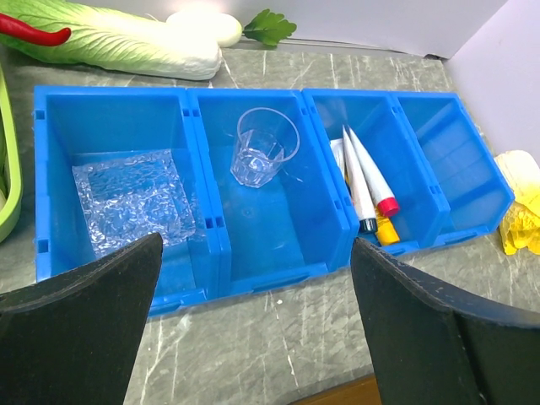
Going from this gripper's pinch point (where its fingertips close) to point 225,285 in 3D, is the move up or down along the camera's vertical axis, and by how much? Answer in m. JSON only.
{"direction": "down", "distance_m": 0.068}

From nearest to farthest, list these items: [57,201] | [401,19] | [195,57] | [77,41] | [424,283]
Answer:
[424,283] < [57,201] < [77,41] < [195,57] < [401,19]

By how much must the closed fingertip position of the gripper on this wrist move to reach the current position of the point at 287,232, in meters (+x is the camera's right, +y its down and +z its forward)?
(0.032, 0.022, 0.324)

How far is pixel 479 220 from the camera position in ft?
1.772

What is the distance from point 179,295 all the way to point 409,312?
295 millimetres

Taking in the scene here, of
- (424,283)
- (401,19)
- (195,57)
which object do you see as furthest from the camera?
(401,19)

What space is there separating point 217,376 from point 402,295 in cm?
34.2

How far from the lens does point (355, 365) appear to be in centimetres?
42.8

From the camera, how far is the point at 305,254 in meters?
0.459

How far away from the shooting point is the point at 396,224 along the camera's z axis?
0.507m

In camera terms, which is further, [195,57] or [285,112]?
[195,57]

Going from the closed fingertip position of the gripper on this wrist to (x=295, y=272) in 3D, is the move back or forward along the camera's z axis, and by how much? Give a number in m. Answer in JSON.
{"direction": "forward", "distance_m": 0.245}

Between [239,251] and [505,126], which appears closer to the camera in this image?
[239,251]

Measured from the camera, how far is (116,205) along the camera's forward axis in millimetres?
333

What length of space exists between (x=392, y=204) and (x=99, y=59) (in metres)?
0.467

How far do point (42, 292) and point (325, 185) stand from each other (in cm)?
33.9

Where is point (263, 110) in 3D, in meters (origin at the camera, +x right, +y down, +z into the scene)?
(-0.007, -0.125, 0.441)

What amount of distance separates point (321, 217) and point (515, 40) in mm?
654

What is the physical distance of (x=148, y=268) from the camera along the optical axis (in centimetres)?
13.4

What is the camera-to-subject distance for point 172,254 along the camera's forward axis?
0.411 m

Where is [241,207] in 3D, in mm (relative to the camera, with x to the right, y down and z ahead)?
(-38, 5, 467)

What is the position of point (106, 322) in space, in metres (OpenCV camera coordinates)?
(-0.049, 0.036, 0.100)

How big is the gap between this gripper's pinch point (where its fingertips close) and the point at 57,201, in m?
0.263

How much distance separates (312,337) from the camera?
1.397 ft

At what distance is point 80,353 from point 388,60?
0.812 metres

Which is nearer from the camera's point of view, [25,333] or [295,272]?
[25,333]

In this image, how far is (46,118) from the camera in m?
0.319
